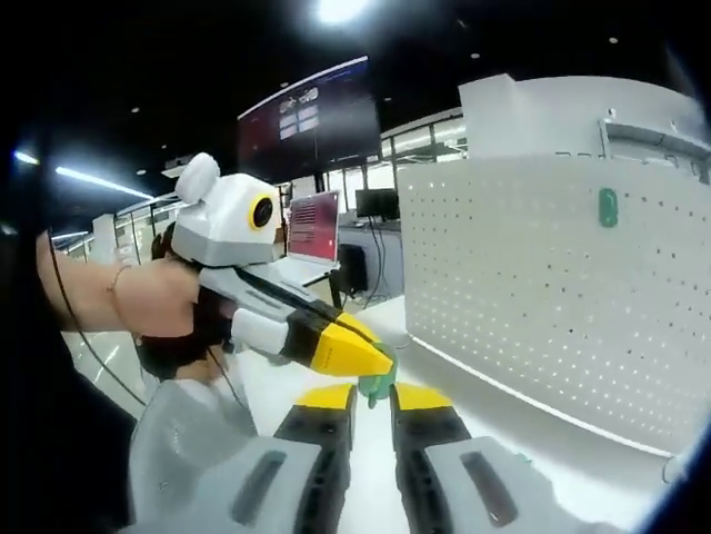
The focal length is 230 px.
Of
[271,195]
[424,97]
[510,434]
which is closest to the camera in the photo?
[271,195]

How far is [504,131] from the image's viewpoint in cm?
199.2

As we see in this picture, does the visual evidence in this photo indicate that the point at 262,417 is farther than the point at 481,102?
No

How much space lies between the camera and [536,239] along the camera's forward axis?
9.74 inches

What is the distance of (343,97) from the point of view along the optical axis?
1.753ft

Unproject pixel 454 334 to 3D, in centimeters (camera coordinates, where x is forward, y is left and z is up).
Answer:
(41.2, -15.9, -11.5)

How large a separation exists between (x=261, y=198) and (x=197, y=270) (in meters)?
0.067

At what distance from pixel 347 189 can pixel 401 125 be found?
2099mm

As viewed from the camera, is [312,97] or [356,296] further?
[356,296]

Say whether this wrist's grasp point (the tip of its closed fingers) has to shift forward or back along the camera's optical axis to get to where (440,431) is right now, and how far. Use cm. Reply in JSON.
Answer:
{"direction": "back", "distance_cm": 6.6}

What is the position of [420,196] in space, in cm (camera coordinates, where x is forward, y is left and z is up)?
(40.3, -9.1, 13.9)

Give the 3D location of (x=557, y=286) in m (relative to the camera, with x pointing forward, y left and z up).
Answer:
(0.233, -0.241, -0.017)

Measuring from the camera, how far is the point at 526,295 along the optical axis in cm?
27.6

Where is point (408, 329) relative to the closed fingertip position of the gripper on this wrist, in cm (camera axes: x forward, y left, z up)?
(40.8, -7.8, -7.7)

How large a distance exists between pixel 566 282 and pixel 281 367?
0.536 meters

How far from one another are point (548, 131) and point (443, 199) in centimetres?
261.3

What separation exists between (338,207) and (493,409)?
2.178 ft

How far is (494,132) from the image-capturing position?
2.082 meters

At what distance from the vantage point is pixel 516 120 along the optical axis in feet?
6.052

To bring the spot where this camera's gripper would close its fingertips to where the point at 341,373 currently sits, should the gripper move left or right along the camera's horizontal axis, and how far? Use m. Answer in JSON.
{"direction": "left", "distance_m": 0.028}

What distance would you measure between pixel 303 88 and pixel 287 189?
3.737 m

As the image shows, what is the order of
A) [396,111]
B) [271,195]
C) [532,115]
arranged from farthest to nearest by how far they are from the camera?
[396,111], [532,115], [271,195]

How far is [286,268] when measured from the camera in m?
0.798

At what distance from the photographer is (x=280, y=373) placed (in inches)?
17.29

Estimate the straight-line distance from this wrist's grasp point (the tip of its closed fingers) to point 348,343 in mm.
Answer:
29

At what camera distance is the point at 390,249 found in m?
2.445

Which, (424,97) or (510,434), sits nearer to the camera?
(510,434)
